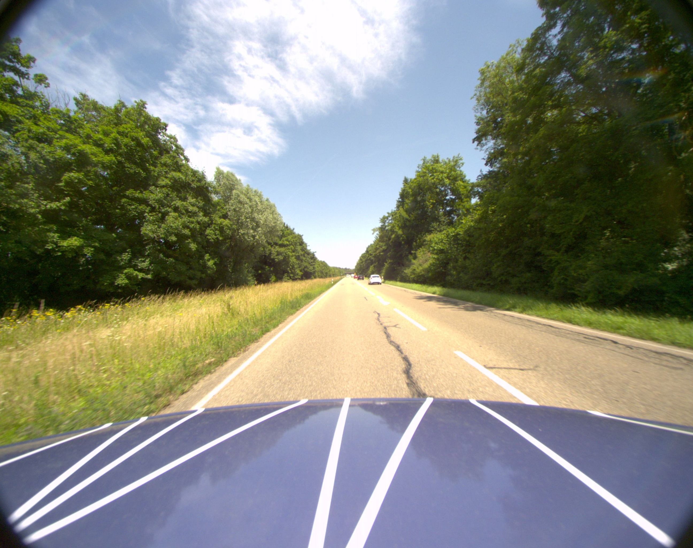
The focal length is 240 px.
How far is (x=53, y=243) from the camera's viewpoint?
472 inches

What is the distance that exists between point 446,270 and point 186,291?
98.3 feet

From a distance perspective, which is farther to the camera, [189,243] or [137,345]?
[189,243]

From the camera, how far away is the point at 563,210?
33.7ft

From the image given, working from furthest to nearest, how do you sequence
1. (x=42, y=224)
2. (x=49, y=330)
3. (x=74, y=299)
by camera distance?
(x=74, y=299) > (x=42, y=224) > (x=49, y=330)

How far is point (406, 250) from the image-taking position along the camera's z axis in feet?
159

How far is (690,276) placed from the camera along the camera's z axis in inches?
310

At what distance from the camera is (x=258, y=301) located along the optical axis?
38.7 ft

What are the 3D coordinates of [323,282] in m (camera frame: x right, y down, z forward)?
(-3.62, 0.86, 35.96)

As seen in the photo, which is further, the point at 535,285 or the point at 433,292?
the point at 433,292

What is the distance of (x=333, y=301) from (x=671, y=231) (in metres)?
16.1

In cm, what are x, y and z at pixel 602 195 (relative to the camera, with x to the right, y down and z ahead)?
(968, -308, 924)

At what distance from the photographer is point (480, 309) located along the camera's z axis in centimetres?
1031

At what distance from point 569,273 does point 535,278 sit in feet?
15.5

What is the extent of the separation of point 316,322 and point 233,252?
2733cm

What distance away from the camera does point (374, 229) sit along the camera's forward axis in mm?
57502

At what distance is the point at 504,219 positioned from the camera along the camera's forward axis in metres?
15.5

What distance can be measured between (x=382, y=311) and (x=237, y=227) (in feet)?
79.3

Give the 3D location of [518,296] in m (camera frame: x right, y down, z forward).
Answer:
(9.97, 1.14, 14.25)

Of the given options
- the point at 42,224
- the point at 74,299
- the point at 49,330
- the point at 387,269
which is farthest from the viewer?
the point at 387,269

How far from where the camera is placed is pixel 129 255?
1583 cm

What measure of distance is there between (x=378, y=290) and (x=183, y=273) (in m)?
16.3

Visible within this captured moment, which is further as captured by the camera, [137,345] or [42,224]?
[42,224]
